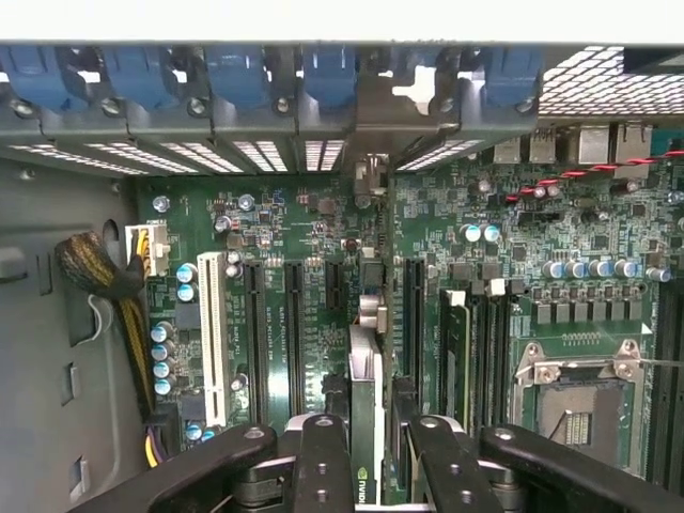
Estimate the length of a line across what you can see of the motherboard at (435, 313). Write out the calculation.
Actual size: about 27.5 cm
Endpoints: (149, 307), (656, 318)
Apparent size = sqrt((656 - 149)^2 + (318 - 307)^2) = 507 px
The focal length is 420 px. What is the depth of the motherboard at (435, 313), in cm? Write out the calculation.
Distance = focal length * actual size / apparent size = 420 * 27.5 / 507 = 22.8 cm
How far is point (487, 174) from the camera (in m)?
0.216
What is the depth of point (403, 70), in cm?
10.1
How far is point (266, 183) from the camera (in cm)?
21.1
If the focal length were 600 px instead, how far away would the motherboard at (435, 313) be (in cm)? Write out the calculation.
Distance = focal length * actual size / apparent size = 600 * 27.5 / 507 = 32.5 cm
